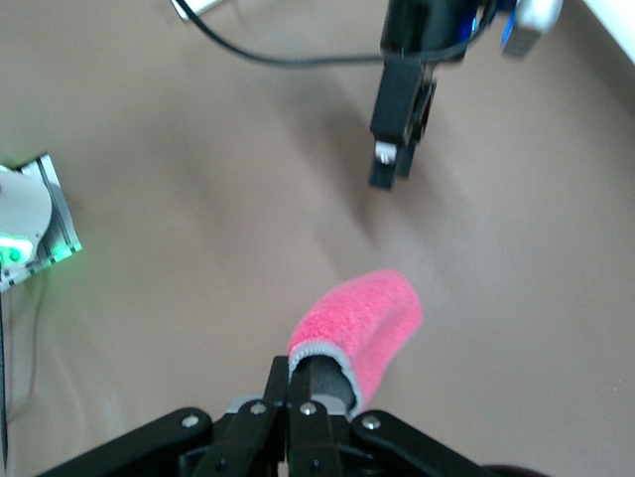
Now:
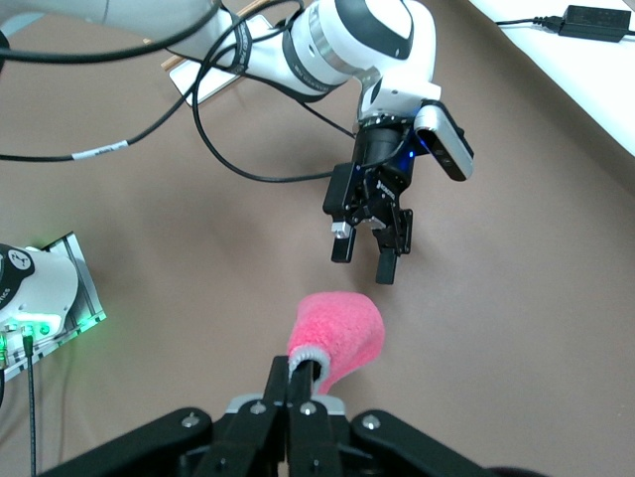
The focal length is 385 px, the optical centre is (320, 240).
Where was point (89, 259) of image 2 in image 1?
[65, 184]
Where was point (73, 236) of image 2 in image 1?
[48, 157]
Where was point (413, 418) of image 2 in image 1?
[400, 377]
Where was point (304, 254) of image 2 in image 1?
[299, 196]
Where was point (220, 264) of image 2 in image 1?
[207, 200]
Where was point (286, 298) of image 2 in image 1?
[276, 242]
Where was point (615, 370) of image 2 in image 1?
[619, 344]
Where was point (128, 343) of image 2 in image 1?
[104, 277]
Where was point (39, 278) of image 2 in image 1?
[8, 200]
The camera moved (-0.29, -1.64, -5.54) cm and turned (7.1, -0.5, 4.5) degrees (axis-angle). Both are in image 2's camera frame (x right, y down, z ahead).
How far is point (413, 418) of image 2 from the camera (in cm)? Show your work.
In image 1: (400, 377)
Lens distortion: small
With the camera's turn undone = (400, 377) rotated by (-7.1, 0.5, -4.5) degrees = (421, 426)
Shift in x = 421 - 413 = 8 px, too small to triangulate
Depth ≈ 58.1 cm
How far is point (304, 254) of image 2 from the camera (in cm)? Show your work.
In image 1: (299, 196)
Lens distortion: small
With the camera's turn undone = (299, 196) rotated by (-7.1, 0.5, -4.5) degrees = (301, 245)
Shift in y = 245 - 254 = -9 px, too small to triangulate
Depth ≈ 68.5 cm
